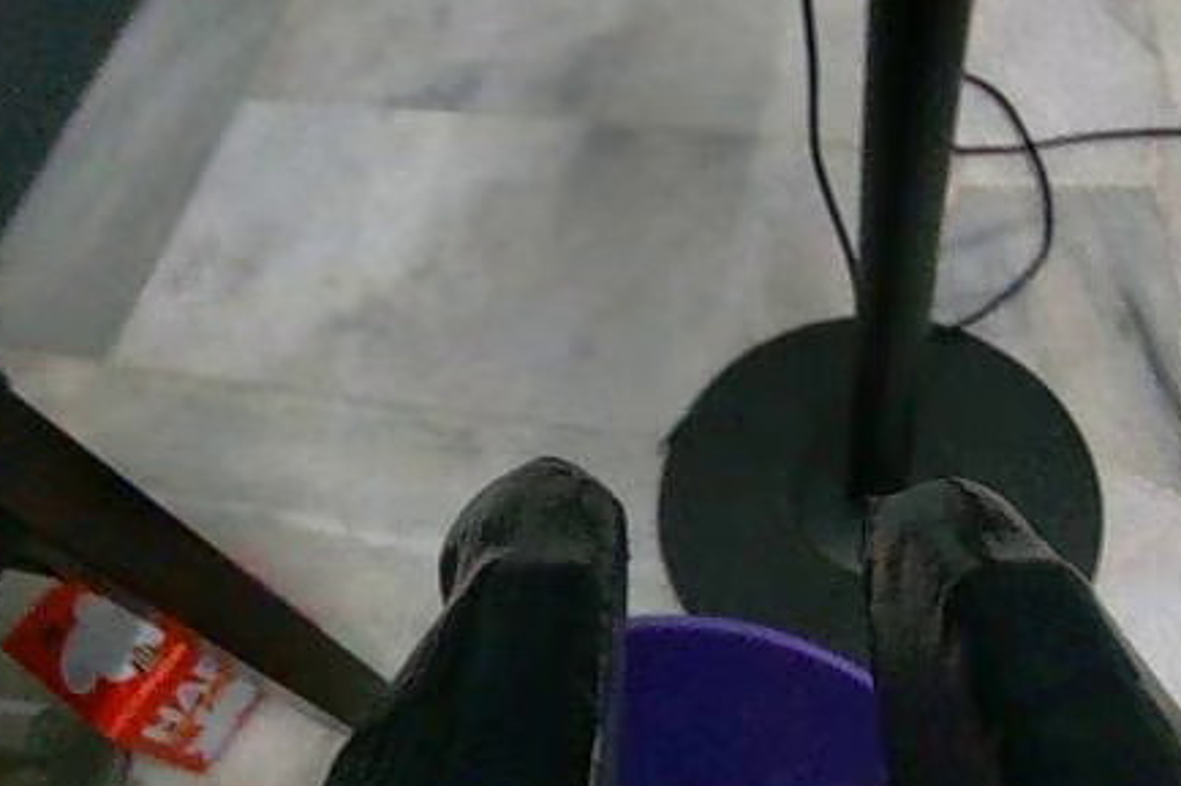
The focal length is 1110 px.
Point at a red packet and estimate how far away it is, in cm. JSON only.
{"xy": [140, 678], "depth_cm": 65.2}
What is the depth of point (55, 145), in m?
1.000
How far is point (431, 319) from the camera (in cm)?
87.5
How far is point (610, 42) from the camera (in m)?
0.970
